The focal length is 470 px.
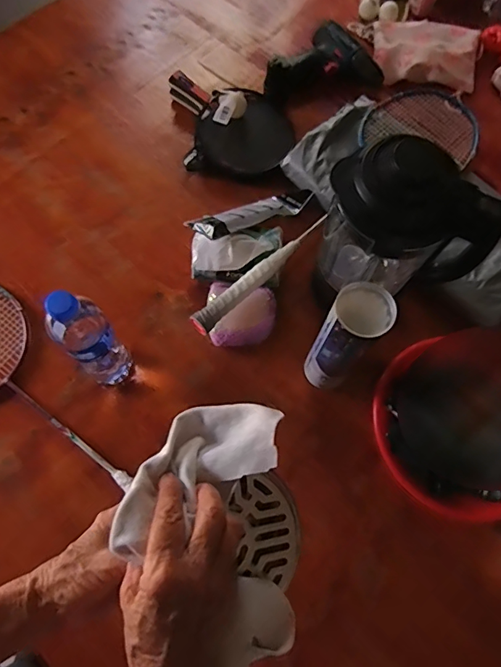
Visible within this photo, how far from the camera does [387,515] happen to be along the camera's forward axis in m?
0.622

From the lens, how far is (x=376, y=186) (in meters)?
0.501

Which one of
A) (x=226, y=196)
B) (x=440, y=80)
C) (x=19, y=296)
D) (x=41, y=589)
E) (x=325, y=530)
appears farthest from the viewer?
(x=440, y=80)

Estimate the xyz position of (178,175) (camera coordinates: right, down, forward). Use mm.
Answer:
(-128, -279, 822)

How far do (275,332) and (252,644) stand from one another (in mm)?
446

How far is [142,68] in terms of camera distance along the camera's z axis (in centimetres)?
93.0

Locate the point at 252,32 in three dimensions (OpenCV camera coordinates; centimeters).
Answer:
(0.3, -62.1, 96.2)

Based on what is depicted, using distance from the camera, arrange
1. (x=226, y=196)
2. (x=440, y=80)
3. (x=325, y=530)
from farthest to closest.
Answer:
(x=440, y=80) → (x=226, y=196) → (x=325, y=530)

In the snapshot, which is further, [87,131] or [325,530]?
[87,131]

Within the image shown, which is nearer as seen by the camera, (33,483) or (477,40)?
(33,483)

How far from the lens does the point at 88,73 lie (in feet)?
2.959

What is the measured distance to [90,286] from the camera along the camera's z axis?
2.409 ft

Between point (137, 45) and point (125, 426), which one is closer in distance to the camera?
point (125, 426)

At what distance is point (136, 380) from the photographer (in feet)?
2.289

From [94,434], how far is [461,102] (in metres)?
0.880

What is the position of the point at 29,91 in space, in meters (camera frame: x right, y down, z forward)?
(-0.409, -0.448, 0.861)

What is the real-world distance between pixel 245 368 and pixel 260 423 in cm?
32.6

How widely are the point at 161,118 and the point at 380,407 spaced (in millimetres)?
674

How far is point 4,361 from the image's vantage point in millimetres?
690

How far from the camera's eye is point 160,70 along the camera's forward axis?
93.1 cm

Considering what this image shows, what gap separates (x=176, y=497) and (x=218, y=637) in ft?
0.327

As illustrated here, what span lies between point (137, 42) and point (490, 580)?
112.3 centimetres

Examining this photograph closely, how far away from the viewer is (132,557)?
0.329 m
